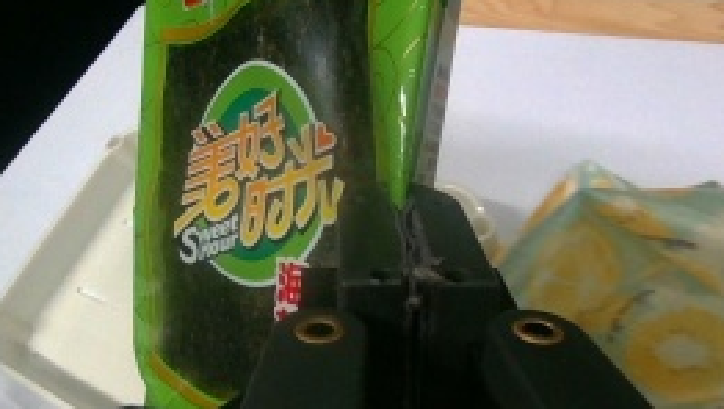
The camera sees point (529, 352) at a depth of 6.7 cm.
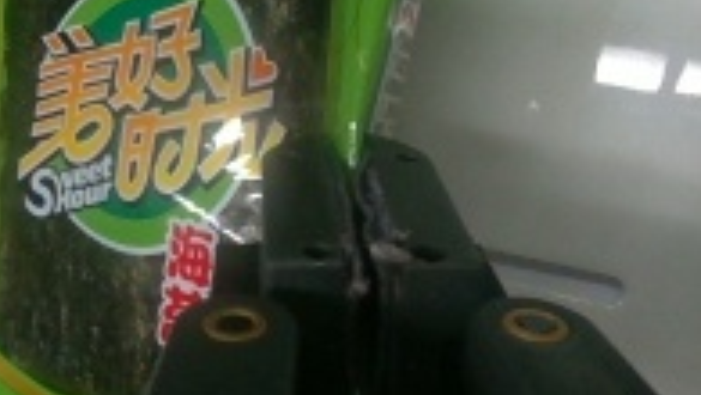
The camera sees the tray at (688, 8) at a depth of 12.8 cm.
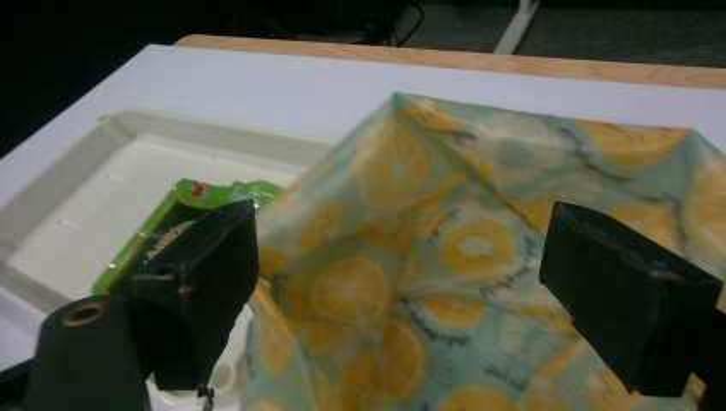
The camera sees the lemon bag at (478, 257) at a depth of 23.6 cm.
